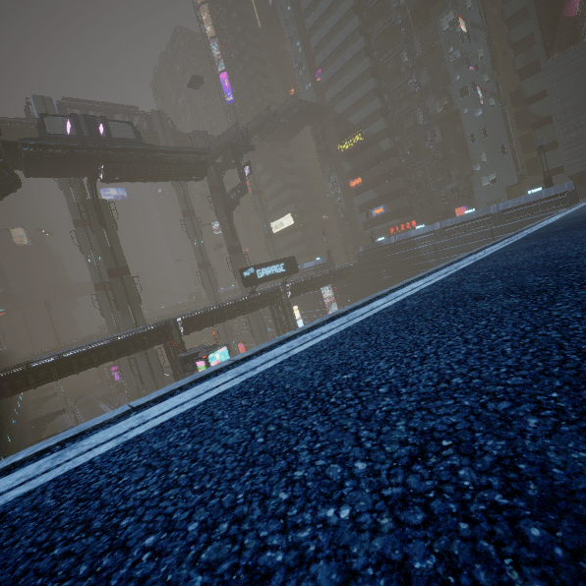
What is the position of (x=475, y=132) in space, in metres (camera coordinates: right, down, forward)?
(24.09, -21.19, 41.18)

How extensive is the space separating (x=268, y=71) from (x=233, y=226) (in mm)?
45077

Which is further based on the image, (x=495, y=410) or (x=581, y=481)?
(x=495, y=410)

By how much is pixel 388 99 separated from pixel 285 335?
5297cm

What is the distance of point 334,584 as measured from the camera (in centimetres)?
90

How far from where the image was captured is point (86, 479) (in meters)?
2.01

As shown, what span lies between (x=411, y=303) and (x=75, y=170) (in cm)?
3885

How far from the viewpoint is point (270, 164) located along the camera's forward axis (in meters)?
71.8

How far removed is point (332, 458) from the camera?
1478mm

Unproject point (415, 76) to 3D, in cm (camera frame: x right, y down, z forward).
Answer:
(1681, -2970, 4296)

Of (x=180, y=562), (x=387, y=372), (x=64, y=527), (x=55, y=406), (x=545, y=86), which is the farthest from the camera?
(x=55, y=406)

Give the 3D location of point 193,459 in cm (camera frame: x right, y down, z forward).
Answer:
(-59, 98, 186)

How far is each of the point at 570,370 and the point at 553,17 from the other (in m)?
70.0

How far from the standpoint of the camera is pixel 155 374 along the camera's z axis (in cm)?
3730

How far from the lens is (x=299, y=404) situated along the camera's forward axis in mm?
2192

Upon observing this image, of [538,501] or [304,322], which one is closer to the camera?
[538,501]

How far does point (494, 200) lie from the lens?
41.5m

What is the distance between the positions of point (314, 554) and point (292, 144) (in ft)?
253

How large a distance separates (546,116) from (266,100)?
168 ft

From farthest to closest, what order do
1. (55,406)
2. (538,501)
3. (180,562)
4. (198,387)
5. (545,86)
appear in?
(55,406) → (545,86) → (198,387) → (180,562) → (538,501)

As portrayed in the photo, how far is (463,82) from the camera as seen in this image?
4079cm

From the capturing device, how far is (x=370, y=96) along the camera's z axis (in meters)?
47.8
